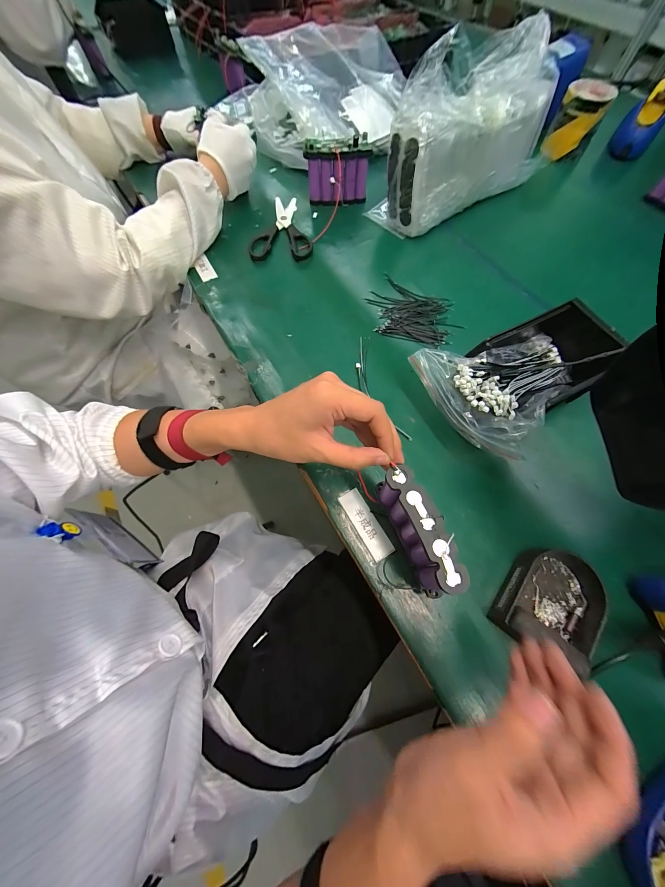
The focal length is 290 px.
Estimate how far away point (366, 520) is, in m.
0.325
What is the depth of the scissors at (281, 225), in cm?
53.7
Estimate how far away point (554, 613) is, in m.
0.267
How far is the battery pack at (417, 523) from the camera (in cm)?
26.8
